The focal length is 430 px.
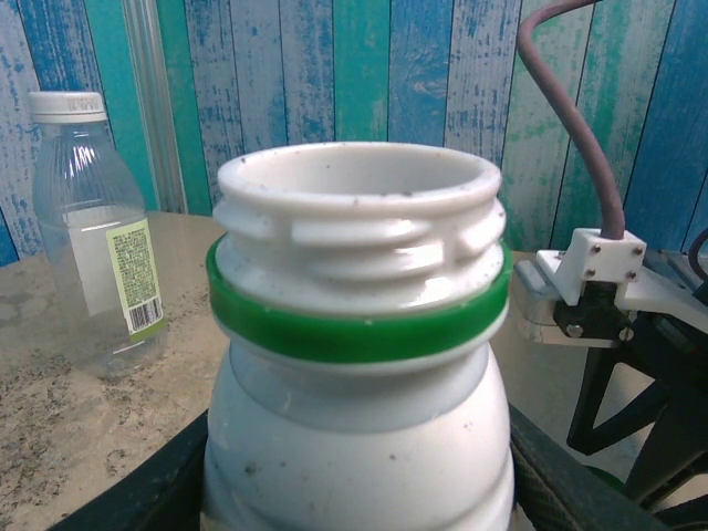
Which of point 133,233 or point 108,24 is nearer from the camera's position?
point 133,233

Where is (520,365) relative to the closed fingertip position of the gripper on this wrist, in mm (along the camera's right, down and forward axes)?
(131, 47, 249)

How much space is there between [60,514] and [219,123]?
72.4cm

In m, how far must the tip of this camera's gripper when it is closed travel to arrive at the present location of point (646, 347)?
0.142

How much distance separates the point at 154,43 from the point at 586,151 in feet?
2.382

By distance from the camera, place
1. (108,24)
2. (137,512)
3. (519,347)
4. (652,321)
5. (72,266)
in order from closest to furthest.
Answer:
(137,512) → (652,321) → (72,266) → (519,347) → (108,24)

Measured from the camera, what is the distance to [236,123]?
698 millimetres

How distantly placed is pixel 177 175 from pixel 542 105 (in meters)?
0.594

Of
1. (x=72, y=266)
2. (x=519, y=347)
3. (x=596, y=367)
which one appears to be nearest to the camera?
(x=596, y=367)

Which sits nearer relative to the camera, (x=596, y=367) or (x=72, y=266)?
(x=596, y=367)

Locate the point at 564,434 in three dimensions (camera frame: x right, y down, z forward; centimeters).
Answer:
(4.2, 3.4, 8.6)

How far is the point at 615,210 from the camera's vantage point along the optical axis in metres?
0.155

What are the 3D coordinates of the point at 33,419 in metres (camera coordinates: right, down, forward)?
(-0.215, 0.102, 0.284)

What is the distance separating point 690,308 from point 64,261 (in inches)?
13.69

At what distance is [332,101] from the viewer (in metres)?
0.634

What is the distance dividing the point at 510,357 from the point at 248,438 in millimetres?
330

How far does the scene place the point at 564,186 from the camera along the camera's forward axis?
1.908 ft

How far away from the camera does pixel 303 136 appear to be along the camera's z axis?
669mm

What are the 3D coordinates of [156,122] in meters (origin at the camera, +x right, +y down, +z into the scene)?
(-0.333, -0.240, 0.715)

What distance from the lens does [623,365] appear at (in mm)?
344

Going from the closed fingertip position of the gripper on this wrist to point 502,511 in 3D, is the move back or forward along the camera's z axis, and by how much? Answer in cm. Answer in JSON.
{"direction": "back", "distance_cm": 3.0}

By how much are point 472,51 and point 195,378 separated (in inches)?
19.91

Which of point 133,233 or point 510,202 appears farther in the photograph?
point 510,202

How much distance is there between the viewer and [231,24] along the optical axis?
64.0 centimetres

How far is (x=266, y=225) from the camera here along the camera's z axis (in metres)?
0.047

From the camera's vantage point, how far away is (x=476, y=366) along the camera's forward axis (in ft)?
0.204

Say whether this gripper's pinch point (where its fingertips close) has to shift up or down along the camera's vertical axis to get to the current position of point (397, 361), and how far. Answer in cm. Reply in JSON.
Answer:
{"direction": "up", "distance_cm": 2.2}
